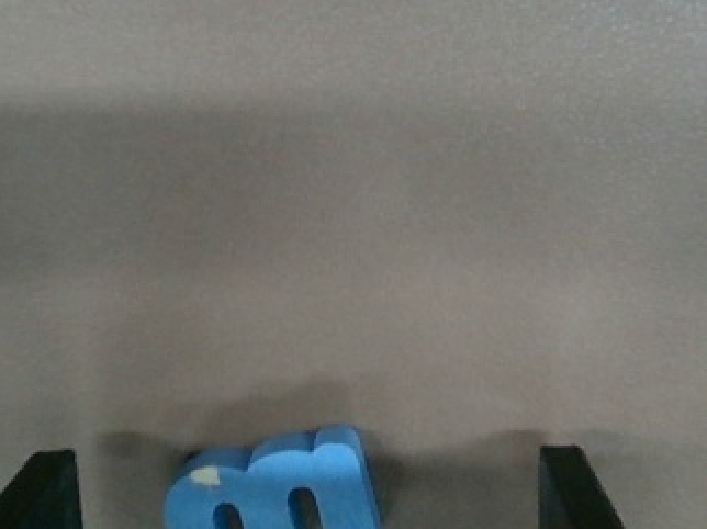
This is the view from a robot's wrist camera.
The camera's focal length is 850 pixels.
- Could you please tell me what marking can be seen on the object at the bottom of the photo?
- It has a small pale, cream-coloured patch near its upper left, where the surface looks chipped or worn.
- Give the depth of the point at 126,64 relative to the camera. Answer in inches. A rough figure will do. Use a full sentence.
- The depth of the point at 126,64 is 6 in.
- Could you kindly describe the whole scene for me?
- A blue piece shaped like a lowercase letter m lies on a plain greyish-beige surface, partly cut off by the bottom edge of the photo. Dark gripper fingers are visible in the two lower corners, and soft shadows fall across the surface.
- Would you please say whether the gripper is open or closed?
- It is open.
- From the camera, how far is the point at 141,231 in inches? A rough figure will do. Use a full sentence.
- The point at 141,231 has a depth from the camera of 6 in.
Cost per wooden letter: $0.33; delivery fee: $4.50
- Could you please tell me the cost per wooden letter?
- $0.33 per letter
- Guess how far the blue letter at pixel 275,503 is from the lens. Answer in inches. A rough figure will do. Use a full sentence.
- The blue letter at pixel 275,503 sits 6 in from the camera.
